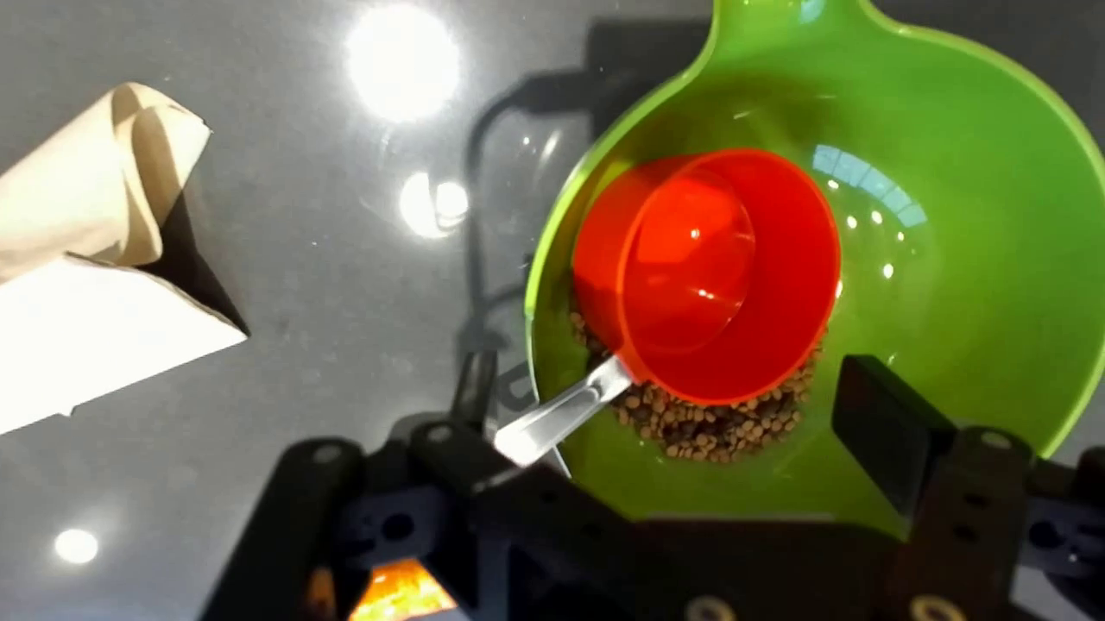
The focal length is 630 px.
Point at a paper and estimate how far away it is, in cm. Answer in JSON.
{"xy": [101, 326], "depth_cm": 25.3}
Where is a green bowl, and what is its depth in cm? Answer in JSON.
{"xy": [945, 149], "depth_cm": 22.4}
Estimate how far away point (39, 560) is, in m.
0.326
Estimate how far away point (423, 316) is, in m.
0.286
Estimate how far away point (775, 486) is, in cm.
27.8
